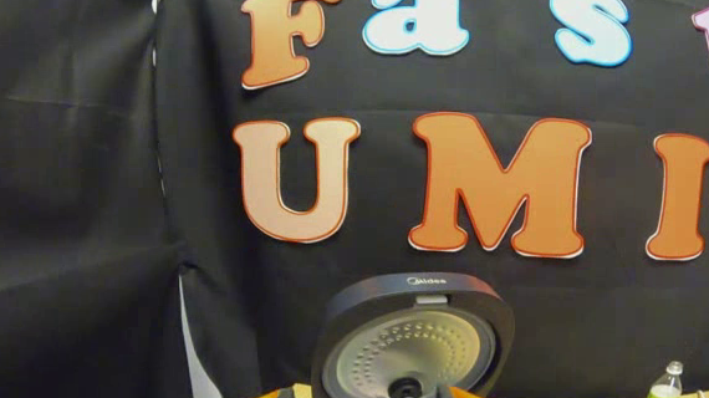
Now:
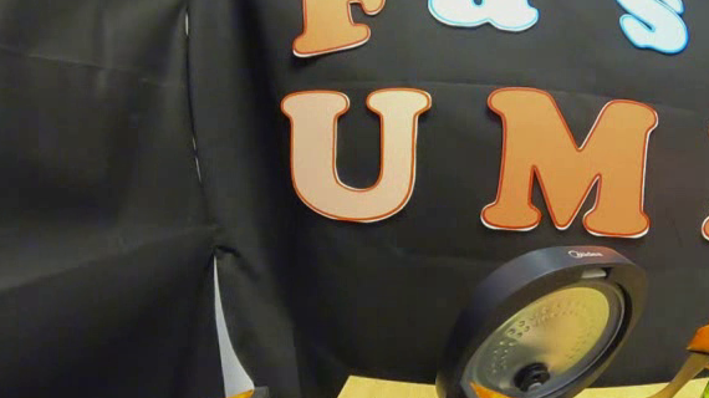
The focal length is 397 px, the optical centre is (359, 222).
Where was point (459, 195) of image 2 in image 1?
[389, 218]
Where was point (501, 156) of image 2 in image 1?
[427, 179]
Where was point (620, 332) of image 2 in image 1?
[496, 353]
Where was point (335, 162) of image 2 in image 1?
[278, 187]
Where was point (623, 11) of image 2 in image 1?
[560, 26]
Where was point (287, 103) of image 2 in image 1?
[238, 133]
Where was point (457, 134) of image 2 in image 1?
[386, 160]
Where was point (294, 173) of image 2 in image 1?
[245, 197]
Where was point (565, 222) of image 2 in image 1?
[492, 242]
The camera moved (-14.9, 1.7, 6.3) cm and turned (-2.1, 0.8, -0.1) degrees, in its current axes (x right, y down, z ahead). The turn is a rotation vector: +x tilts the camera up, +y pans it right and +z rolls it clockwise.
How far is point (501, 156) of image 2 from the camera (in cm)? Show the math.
Same point in image 1: (427, 179)
Lens distortion: too large to triangulate
Depth: about 72.9 cm
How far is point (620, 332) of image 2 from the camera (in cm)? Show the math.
Same point in image 1: (496, 353)
Lens distortion: too large to triangulate
Depth: about 37.3 cm
